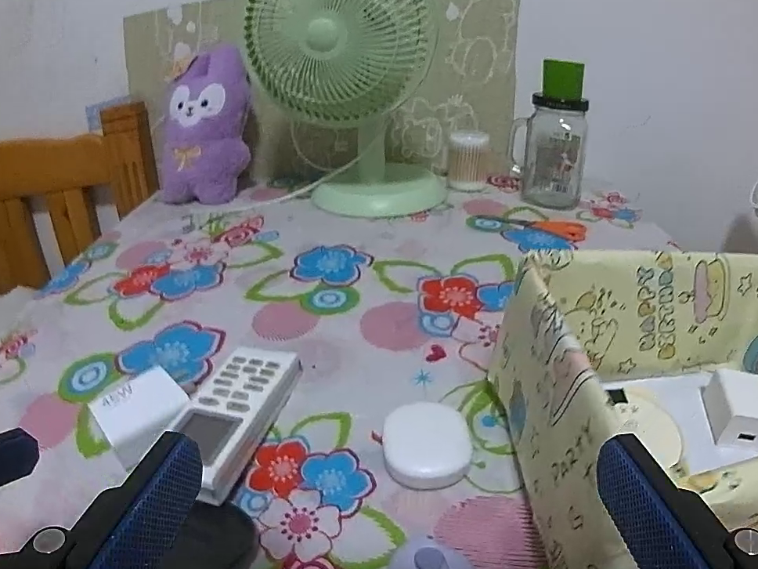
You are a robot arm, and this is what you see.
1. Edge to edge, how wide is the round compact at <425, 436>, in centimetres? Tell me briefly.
Width-wise, the round compact at <425, 436> comes in at 4.5 centimetres.
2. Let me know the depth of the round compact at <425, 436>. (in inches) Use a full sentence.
In this image, the depth of the round compact at <425, 436> is roughly 9.6 inches.
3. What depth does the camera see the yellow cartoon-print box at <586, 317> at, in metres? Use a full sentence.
The estimated depth of the yellow cartoon-print box at <586, 317> from the camera is 0.252 metres.
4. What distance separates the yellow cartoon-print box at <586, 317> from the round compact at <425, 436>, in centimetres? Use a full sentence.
As the crow flies, the yellow cartoon-print box at <586, 317> to the round compact at <425, 436> is 10.9 centimetres.
